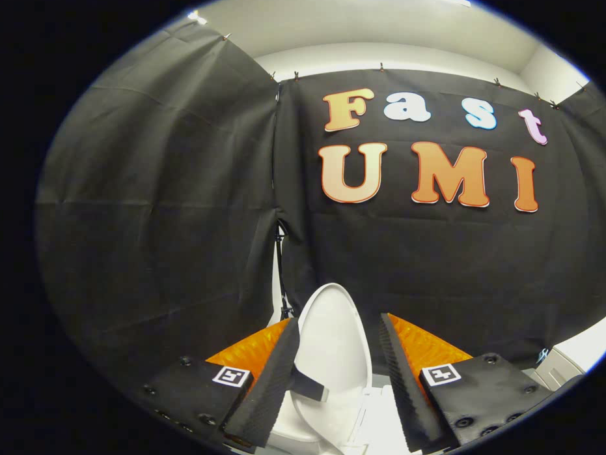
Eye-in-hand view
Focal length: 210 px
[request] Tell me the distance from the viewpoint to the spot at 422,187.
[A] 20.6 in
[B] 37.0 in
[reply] B
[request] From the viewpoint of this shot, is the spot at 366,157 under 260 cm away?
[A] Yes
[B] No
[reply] A
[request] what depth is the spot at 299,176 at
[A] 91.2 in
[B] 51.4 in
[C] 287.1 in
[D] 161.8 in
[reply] B
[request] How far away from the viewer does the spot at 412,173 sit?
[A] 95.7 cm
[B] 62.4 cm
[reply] A
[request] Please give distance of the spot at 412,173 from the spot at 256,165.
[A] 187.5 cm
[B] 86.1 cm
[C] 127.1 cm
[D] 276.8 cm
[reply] B
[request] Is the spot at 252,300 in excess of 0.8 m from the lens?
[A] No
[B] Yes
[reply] B
